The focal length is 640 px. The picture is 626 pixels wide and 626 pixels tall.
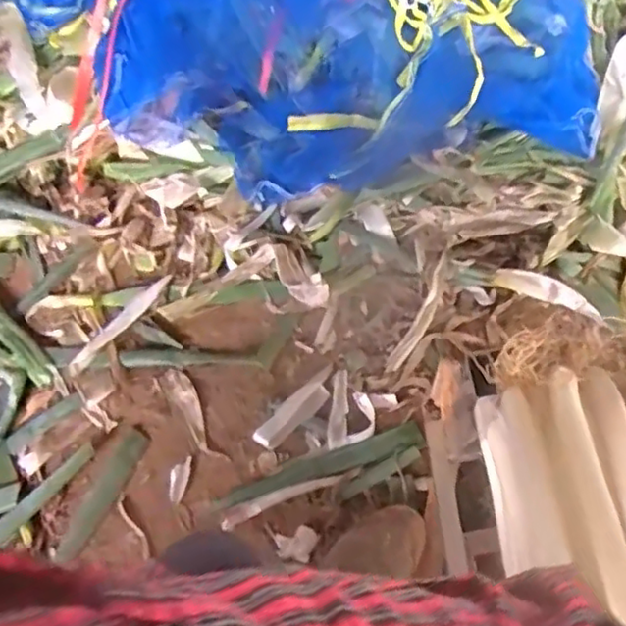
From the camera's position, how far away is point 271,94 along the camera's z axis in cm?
101.6

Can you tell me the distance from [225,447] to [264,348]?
146 millimetres

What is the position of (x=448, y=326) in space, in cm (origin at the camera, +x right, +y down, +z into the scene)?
(20.0, 1.8, 92.7)

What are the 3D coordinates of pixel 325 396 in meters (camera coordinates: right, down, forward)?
(0.019, 0.113, 0.892)

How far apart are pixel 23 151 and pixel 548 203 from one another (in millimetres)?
862

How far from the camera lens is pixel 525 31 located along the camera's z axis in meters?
0.996

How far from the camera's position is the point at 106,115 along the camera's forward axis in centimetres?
101.8

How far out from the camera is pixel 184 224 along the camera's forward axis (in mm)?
1047

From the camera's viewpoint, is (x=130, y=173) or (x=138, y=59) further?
(x=130, y=173)

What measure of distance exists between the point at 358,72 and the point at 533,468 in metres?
0.719

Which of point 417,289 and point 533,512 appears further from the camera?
point 417,289

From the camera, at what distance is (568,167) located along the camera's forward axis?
3.419ft

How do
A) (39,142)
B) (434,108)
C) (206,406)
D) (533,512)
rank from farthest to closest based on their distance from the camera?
(39,142)
(434,108)
(206,406)
(533,512)

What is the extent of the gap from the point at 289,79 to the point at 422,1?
9.59 inches

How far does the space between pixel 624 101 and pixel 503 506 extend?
0.795m

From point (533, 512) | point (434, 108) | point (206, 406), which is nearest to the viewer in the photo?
point (533, 512)

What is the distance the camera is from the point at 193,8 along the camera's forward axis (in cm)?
94.7

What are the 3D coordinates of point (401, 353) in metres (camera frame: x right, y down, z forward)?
(0.128, 0.056, 0.908)

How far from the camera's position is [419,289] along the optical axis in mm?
959

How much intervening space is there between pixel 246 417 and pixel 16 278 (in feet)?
1.427

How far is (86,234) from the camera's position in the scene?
3.382 feet

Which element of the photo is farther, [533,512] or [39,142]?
[39,142]

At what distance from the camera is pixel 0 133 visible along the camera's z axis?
3.638ft
